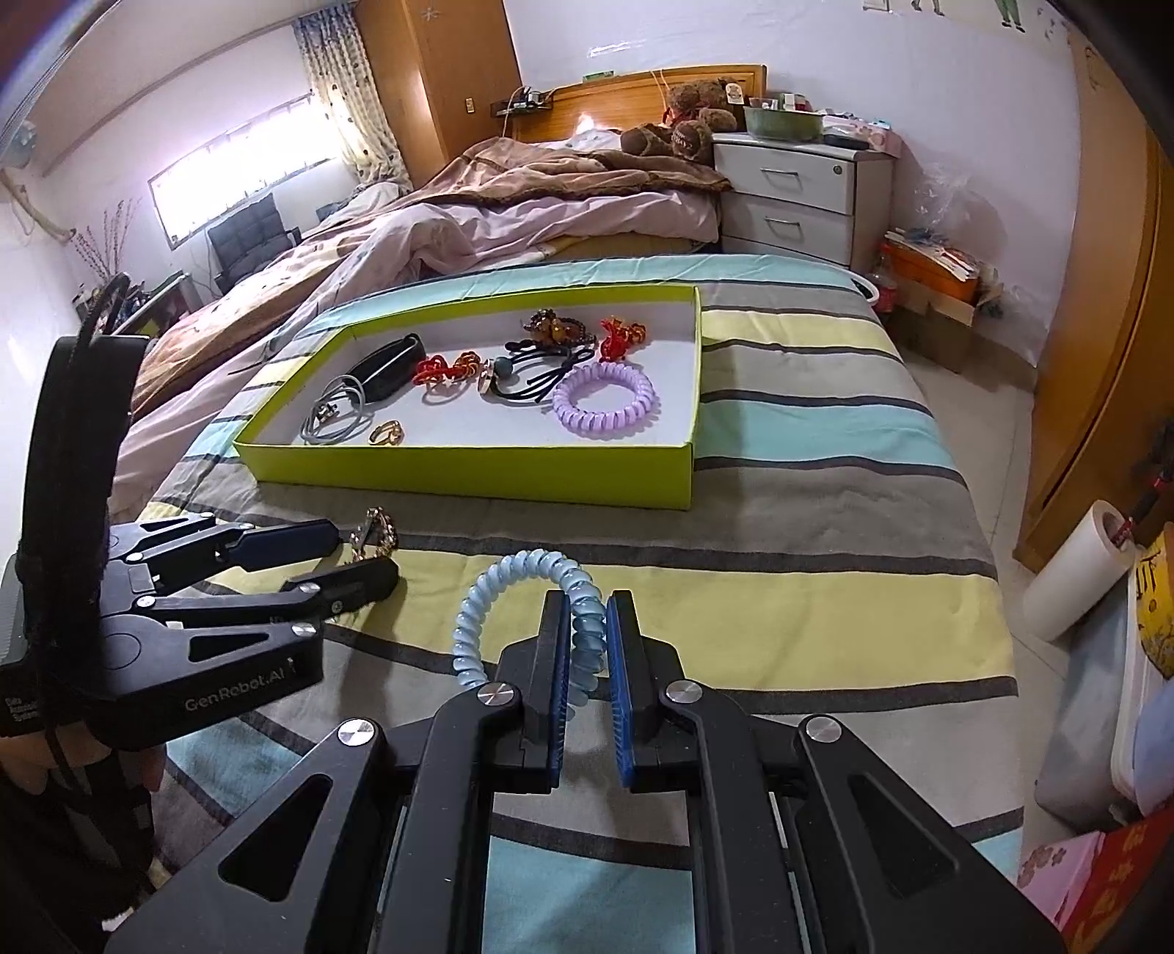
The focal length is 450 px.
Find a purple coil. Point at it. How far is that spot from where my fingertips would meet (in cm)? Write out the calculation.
Where the fingertips would meet: pixel (587, 617), depth ≈ 12.9 cm
Purple coil: pixel (585, 422), depth ≈ 21.4 cm
Forward = object depth − fingertip depth = 21.4 − 12.9 = 8.5 cm
Right of the fingertips ≈ 0.0 cm
Down from the fingertips ≈ -7.0 cm
Straight-line distance = √(forward² + right² + down²) = √(8.5² + 0.0² + (-7.0)²) = 11.0 cm
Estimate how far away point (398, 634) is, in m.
0.160
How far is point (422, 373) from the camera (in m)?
0.255
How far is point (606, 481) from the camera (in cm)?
17.3
